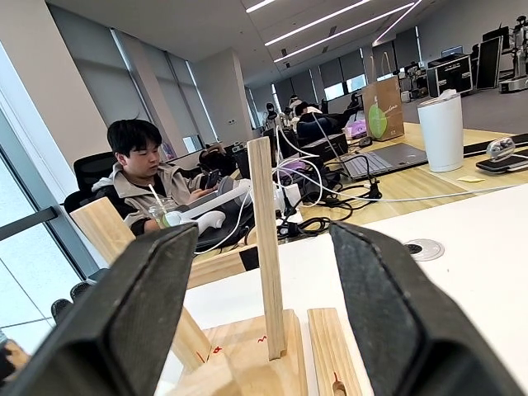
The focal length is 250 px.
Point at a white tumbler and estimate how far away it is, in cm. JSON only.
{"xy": [439, 113], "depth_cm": 58.5}
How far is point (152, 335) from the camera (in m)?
0.068
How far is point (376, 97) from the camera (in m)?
1.151
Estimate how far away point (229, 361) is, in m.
0.275
